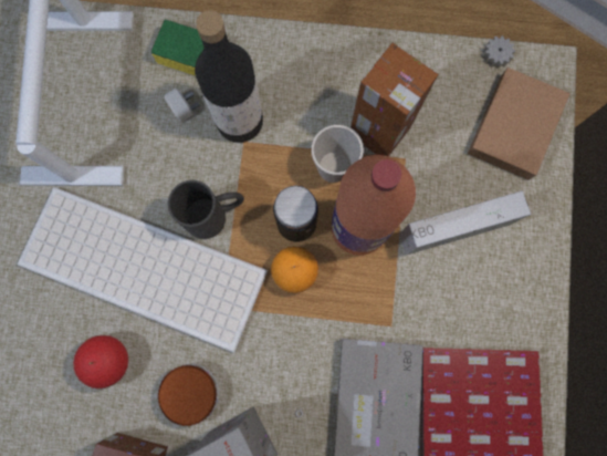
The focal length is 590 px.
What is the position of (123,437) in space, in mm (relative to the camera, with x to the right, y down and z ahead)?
(-256, 298, 833)

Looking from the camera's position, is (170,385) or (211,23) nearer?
(211,23)

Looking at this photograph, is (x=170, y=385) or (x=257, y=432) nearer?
(x=257, y=432)

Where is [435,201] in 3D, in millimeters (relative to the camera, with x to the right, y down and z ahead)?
(204, -40, 916)

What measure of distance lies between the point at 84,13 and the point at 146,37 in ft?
0.328

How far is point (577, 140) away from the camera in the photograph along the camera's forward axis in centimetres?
129.6

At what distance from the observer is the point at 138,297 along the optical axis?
0.874m

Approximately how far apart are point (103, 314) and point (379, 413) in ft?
1.425

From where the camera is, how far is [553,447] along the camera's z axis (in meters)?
0.852

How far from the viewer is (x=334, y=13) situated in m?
1.831

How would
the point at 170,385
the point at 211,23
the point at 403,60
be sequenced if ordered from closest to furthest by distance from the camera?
the point at 211,23, the point at 403,60, the point at 170,385

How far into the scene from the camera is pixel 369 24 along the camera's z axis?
1.824 m

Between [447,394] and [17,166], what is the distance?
2.442 ft

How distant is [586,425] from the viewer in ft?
3.685

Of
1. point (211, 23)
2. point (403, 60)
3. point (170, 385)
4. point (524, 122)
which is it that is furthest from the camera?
point (524, 122)

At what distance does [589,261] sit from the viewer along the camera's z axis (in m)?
1.180

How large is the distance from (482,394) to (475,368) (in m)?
0.037

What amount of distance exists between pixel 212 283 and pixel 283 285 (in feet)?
0.368

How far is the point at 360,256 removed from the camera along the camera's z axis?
901 mm

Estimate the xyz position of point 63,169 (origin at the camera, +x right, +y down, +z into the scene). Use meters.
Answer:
(-0.353, -0.085, 0.860)

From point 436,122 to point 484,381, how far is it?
40.1cm

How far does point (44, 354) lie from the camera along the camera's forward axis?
87.6 centimetres
